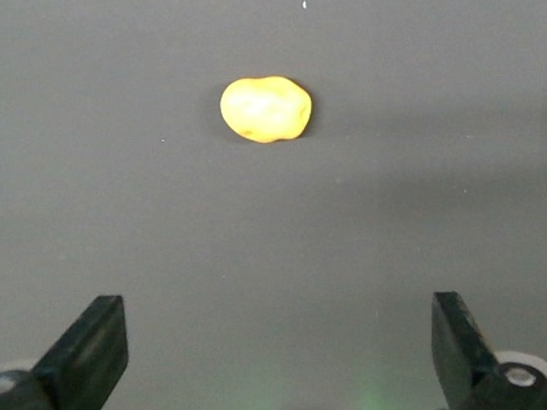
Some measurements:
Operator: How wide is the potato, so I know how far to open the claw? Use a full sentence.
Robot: From the image, the width of the potato is estimated at 94 millimetres.
